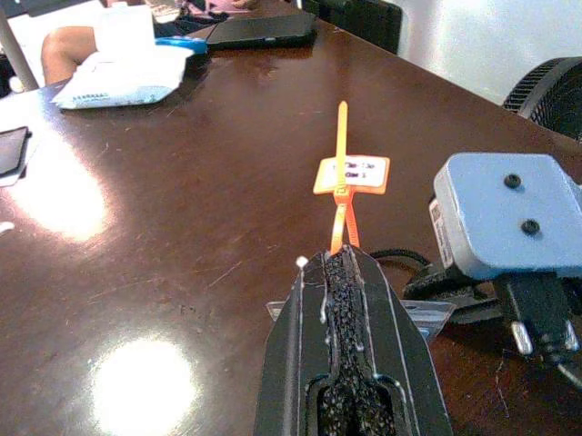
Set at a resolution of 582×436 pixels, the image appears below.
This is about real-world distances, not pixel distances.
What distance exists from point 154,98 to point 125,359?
31.6cm

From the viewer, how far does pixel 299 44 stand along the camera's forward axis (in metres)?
0.513

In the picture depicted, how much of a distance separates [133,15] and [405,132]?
0.377 meters

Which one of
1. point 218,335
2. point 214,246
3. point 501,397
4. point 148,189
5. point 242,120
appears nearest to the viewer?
point 501,397

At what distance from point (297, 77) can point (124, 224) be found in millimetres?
276

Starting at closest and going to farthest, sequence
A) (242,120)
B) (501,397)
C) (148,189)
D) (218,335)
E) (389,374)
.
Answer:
(389,374), (501,397), (218,335), (148,189), (242,120)

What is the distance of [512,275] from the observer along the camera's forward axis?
13.5 cm

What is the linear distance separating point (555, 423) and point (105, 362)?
271mm

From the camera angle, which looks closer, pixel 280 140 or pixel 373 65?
pixel 280 140

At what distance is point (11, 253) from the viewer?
12.43 inches

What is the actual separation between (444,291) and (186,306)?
0.174 meters

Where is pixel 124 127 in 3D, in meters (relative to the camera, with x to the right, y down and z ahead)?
(-0.200, -0.106, 0.433)

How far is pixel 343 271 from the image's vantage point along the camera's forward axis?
97mm

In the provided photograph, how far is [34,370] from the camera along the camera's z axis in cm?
24.7

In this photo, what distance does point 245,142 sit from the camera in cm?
39.0

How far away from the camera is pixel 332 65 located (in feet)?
1.550

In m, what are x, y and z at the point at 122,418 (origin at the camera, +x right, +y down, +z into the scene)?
(-0.104, 0.121, 0.223)

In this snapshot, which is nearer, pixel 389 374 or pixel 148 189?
pixel 389 374

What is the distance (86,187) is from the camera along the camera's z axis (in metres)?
0.367

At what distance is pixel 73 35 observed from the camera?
0.887 meters

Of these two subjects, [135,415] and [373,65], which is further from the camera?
[373,65]

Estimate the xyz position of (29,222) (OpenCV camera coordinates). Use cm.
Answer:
(-24.5, 0.4, 34.2)

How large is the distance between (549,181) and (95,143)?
428 millimetres
